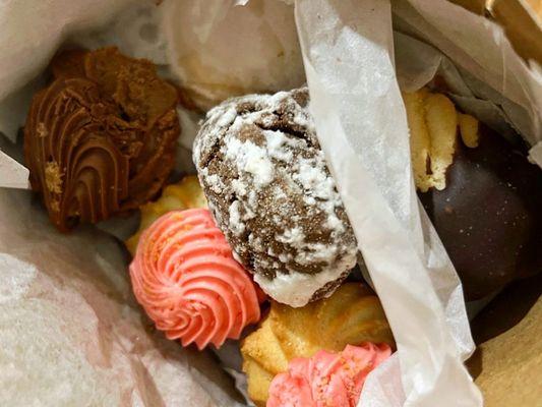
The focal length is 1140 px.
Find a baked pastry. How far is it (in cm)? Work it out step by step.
Location: (275, 194)
Edge pixels: (236, 99), (317, 298)
Apparent size = √((317 - 236)² + (298 - 99)²) = 215 px
Actual size ≈ 5.6 cm
Distance from the camera = focal length · actual size / apparent size = 1140 · 5.6 / 215 = 29.7 cm
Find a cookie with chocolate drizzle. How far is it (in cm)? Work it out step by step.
Location: (100, 135)
Edge pixels: (67, 229), (126, 58)
Apparent size = √((126 - 67)² + (229 - 58)²) = 181 px
Actual size ≈ 5.2 cm
Distance from the camera = focal length · actual size / apparent size = 1140 · 5.2 / 181 = 32.8 cm
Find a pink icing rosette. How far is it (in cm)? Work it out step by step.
Location: (192, 280)
Edge pixels: (155, 222), (231, 338)
Apparent size = √((231 - 155)² + (338 - 222)²) = 139 px
Actual size ≈ 3.9 cm
Distance from the camera = focal length · actual size / apparent size = 1140 · 3.9 / 139 = 32.0 cm
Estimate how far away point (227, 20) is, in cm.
31.9
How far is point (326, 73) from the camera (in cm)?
28.1
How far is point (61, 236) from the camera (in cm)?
33.2
